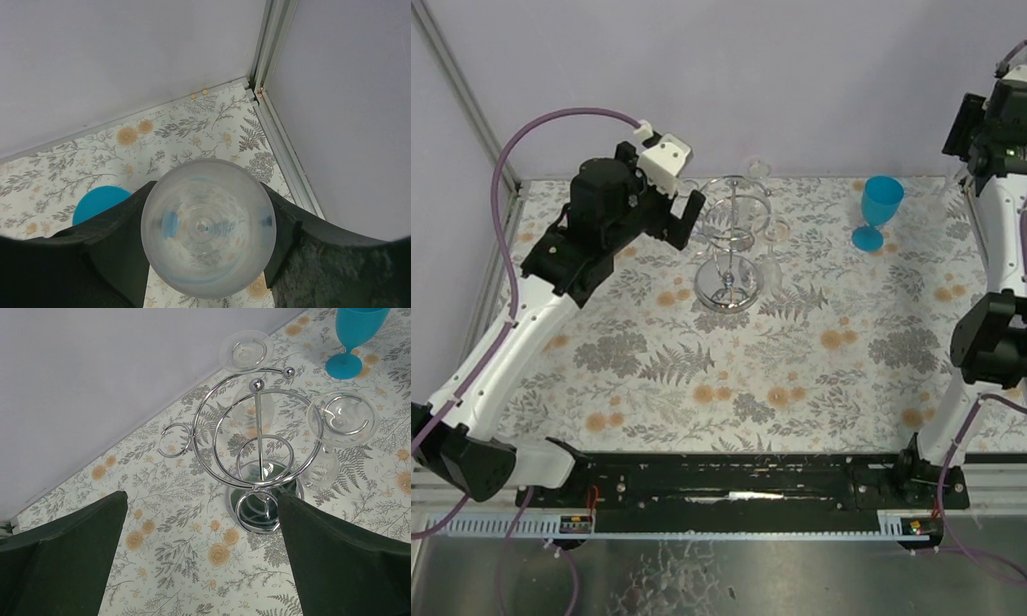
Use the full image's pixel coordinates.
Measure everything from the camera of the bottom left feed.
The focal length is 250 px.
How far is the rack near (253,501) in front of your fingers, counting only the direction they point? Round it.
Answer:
17 cm in the pointing direction.
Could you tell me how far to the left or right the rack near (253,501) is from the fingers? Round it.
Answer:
Estimate: 9 cm to the right.
